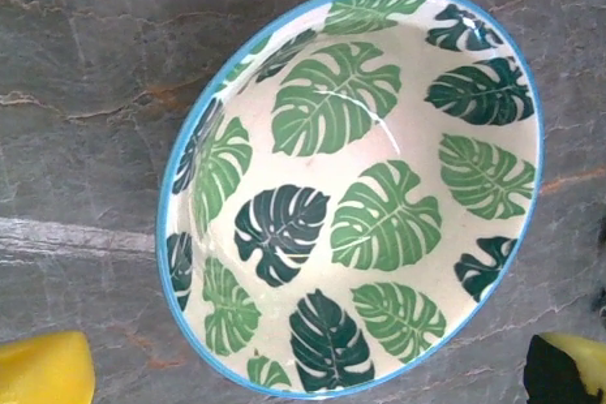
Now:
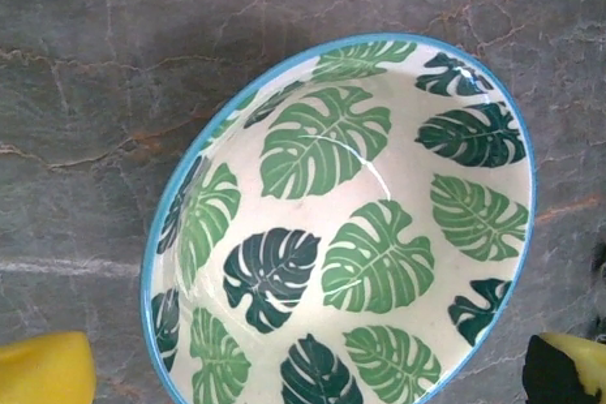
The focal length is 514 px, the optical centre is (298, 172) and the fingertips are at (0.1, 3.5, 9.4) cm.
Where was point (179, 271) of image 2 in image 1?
[192, 218]
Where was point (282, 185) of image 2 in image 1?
[292, 142]
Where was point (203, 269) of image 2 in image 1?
[215, 221]
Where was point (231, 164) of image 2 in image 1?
[243, 119]
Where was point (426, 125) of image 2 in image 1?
[436, 83]
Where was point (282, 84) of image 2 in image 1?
[294, 31]
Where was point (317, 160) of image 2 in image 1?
[327, 118]
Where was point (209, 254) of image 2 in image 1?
[221, 207]
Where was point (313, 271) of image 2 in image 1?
[322, 229]
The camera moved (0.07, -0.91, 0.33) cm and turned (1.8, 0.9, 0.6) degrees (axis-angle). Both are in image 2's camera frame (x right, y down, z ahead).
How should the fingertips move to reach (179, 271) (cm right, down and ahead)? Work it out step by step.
Same point in image 1: (192, 218)
Lens distortion: small
Without the rotation = (192, 218) rotated by (-1.8, -0.9, -0.6) degrees = (184, 236)
Parallax in y = 236 - 271 = -35 px
Pixels from centre = 236 - 172 = 64 px
Depth = (focal length * move down - pixels from centre * move ahead) / parallax = (514 * (-0.91) - 64 * 0.33) / (-35) = (-467.74 - 21.12) / (-35) = -488.86 / (-35) = 14.0 cm
Right of the camera = (x - centre x) * depth / focal length = (179 - 298) * 14.0 / 514 = -3.2 cm
Down from the camera = (y - centre y) * depth / focal length = (271 - 172) * 14.0 / 514 = 2.7 cm
From the fingertips = (right, down, depth) - fingertips = (-3.2, 2.7, 14.0) - (0.1, 3.5, 9.4) = (-3.3, -0.8, 4.6) cm
Is that point where the fingertips would close? no
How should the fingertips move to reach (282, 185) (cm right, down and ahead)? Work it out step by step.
Same point in image 1: (292, 142)
Lens distortion: small
Without the rotation = (292, 142) rotated by (-1.8, -0.9, -0.6) degrees = (284, 158)
Parallax in y = 158 - 185 = -27 px
Pixels from centre = 158 - 172 = -14 px
Depth = (focal length * move down - pixels from centre * move ahead) / parallax = (514 * (-0.91) - (-14) * 0.33) / (-27) = (-467.74 - (-4.62)) / (-27) = -463.12 / (-27) = 17.2 cm
Right of the camera = (x - centre x) * depth / focal length = (282 - 298) * 17.2 / 514 = -0.5 cm
Down from the camera = (y - centre y) * depth / focal length = (185 - 172) * 17.2 / 514 = 0.4 cm
From the fingertips = (right, down, depth) - fingertips = (-0.5, 0.4, 17.2) - (0.1, 3.5, 9.4) = (-0.6, -3.1, 7.8) cm
Is that point where the fingertips would close? no
